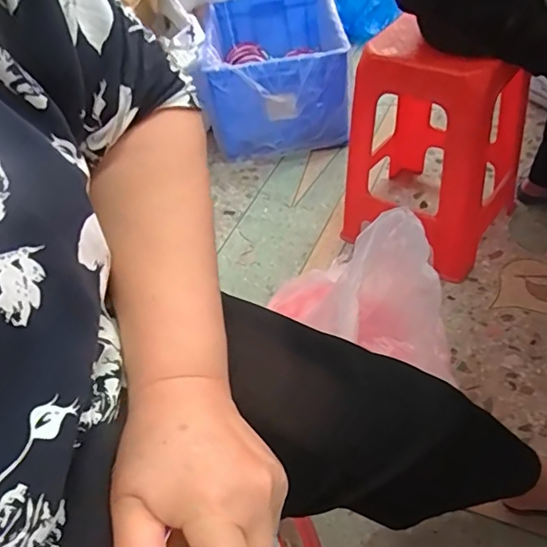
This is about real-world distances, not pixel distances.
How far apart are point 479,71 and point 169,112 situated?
2.536 ft

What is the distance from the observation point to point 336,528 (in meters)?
0.817

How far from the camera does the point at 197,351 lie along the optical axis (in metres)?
0.273

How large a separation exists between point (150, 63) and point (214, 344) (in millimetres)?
169

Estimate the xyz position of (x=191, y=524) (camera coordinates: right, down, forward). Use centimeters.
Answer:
(-3.7, 11.2, 21.2)

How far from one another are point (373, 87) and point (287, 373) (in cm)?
78.5

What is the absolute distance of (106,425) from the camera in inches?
10.05

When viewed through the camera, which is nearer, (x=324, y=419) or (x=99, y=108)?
(x=99, y=108)

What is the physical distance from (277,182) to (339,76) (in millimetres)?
362

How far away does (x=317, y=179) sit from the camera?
163.1 centimetres

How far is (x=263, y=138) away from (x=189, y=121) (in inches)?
49.36

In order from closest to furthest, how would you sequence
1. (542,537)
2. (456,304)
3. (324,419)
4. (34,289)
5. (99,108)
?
(34,289) < (99,108) < (324,419) < (542,537) < (456,304)

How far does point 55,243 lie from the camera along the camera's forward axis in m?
0.220

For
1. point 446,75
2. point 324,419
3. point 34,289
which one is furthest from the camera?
point 446,75

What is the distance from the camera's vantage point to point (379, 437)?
0.450m

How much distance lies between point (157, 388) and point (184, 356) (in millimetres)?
22

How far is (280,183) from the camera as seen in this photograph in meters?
1.648

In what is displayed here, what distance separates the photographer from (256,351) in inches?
18.47

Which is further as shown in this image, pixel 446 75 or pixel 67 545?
pixel 446 75

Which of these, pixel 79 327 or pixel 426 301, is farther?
pixel 426 301

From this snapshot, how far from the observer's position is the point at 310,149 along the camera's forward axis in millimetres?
1618

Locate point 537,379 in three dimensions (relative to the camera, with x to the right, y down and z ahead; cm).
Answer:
(54.5, 22.0, 97.0)

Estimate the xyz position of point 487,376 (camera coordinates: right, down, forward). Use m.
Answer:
(0.455, 0.221, 1.008)
